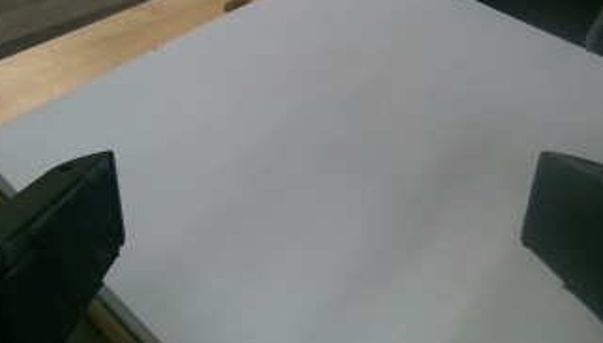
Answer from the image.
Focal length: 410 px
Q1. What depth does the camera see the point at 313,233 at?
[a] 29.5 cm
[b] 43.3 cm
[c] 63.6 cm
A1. [a] 29.5 cm

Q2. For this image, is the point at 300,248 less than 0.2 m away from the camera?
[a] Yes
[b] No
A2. [b] No

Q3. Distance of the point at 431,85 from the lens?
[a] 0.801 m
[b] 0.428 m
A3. [b] 0.428 m

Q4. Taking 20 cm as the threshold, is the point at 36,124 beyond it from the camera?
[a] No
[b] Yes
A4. [b] Yes

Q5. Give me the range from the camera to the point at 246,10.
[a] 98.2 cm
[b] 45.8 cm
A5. [b] 45.8 cm

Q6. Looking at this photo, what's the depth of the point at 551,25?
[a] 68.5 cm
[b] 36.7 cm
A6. [a] 68.5 cm

